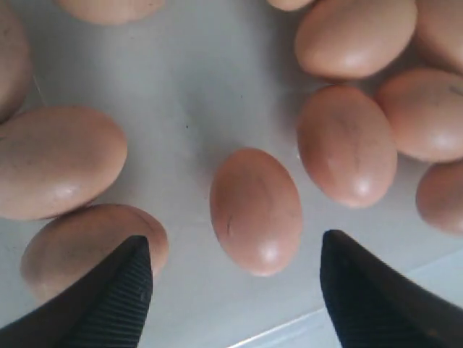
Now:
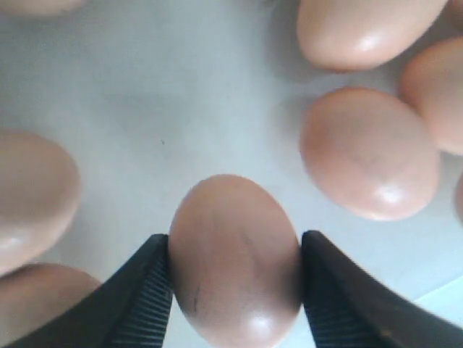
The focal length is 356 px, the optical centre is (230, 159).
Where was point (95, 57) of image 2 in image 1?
[147, 55]
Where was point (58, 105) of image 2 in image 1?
[112, 89]
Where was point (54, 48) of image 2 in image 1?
[116, 44]
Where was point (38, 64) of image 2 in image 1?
[101, 55]
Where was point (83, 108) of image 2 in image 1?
[131, 94]
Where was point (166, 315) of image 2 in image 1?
on the gripper
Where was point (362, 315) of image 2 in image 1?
on the gripper
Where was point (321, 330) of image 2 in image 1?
on the gripper
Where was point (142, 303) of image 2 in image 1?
on the gripper
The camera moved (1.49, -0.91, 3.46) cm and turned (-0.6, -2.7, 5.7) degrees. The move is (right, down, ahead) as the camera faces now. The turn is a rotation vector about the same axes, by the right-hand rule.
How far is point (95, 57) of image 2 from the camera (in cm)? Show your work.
Match in image 1: (147, 55)
Lens distortion: small
Corrected for the turn = (147, 55) rotated by (0.6, 2.7, -5.7) degrees = (154, 60)
Parallax in x = 154 − 95 = 59 px
Pixels from centre = 154 − 230 = -76 px
Depth = (focal length × move right − pixels from centre × move ahead) ÷ parallax = (356 × 1.49 − (-76) × 3.46) ÷ 59 = (530.44 − (-262.96)) ÷ 59 = 793.4 ÷ 59 = 13.4 cm
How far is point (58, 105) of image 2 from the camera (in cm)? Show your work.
Match in image 1: (112, 89)
Lens distortion: small
Corrected for the turn = (112, 89) rotated by (0.6, 2.7, -5.7) degrees = (124, 97)
Parallax in x = 124 − 58 = 66 px
Pixels from centre = 124 − 230 = -106 px
Depth = (focal length × move right − pixels from centre × move ahead) ÷ parallax = (356 × 1.49 − (-106) × 3.46) ÷ 66 = (530.44 − (-366.76)) ÷ 66 = 897.2 ÷ 66 = 13.6 cm
